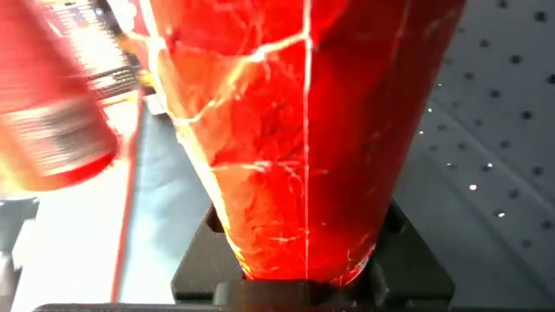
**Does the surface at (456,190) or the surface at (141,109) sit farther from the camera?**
The surface at (141,109).

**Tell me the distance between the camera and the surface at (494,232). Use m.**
0.231m.

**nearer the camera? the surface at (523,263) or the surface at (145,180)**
The surface at (523,263).

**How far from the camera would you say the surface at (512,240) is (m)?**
0.221m.

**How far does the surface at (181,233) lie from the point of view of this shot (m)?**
0.251m.

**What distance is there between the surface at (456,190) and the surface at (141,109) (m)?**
0.381m.

